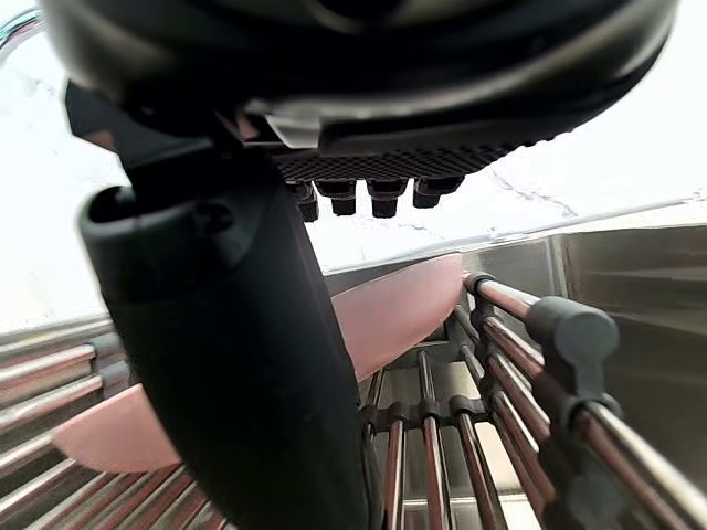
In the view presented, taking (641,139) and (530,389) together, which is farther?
(641,139)

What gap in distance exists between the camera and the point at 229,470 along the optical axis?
0.057m

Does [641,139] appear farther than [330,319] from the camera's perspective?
Yes

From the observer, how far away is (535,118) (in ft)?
0.191

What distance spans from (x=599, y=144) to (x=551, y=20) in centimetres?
41.6

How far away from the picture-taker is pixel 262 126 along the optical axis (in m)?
0.059

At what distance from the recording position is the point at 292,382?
0.057 m

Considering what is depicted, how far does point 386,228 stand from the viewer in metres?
0.409

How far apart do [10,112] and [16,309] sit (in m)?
0.278

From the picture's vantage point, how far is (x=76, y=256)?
0.469 m

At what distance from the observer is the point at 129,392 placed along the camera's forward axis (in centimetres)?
12.6

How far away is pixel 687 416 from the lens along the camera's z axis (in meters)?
0.156

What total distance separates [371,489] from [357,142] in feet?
0.269

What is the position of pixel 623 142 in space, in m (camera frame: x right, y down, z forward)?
(0.286, -0.139, 0.364)

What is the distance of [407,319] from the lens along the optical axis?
0.440ft

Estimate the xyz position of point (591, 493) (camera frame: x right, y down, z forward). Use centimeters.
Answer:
(4.8, 4.6, 6.9)

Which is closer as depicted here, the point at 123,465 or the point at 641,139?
the point at 123,465

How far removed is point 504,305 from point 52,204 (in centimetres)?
61.1

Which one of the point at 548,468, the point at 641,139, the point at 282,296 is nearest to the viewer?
the point at 282,296

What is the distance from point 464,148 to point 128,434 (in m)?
0.146

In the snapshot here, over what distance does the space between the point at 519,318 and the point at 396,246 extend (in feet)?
1.034

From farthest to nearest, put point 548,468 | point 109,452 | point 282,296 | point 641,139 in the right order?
point 641,139 → point 109,452 → point 548,468 → point 282,296

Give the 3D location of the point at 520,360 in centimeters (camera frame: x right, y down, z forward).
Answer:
(4.5, 2.6, 9.6)
